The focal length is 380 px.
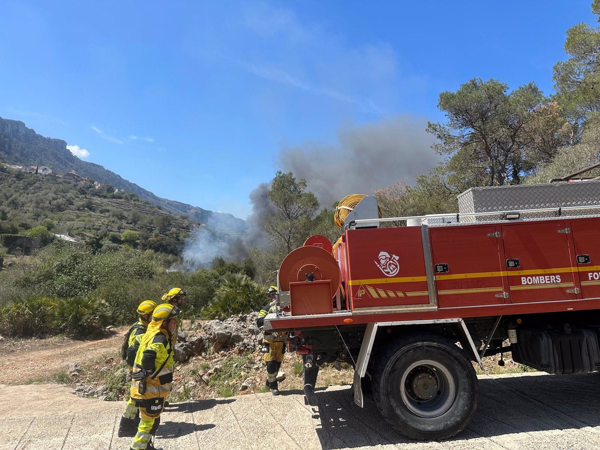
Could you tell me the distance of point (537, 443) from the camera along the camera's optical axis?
3.83 metres

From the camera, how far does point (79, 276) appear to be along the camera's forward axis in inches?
915

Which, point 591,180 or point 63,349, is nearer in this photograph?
point 591,180

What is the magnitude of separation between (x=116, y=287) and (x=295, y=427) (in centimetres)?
1847

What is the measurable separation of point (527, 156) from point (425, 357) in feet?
63.6

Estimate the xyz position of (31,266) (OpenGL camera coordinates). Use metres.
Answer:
(-17.48, -2.72, -24.62)

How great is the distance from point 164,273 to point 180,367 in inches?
715

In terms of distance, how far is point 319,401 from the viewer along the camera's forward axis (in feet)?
18.3

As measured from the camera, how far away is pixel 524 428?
4254mm

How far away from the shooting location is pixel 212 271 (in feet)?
98.7

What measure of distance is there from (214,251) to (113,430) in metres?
69.3

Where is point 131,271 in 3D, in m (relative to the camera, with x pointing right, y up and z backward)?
(-11.54, -3.16, -25.91)

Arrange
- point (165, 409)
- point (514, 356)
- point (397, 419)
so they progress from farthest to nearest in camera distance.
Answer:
point (165, 409)
point (514, 356)
point (397, 419)

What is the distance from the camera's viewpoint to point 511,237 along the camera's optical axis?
14.1 feet

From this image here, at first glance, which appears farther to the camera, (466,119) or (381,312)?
(466,119)

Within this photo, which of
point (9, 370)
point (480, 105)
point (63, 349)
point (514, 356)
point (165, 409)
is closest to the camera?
point (514, 356)

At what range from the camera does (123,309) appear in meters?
19.0

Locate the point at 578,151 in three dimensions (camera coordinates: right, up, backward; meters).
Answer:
(11.20, 2.97, -15.21)

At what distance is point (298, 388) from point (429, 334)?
3604 millimetres

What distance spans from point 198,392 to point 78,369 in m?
4.66

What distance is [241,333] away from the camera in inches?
438

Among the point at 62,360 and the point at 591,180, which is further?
the point at 62,360

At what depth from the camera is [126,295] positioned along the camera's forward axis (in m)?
19.6
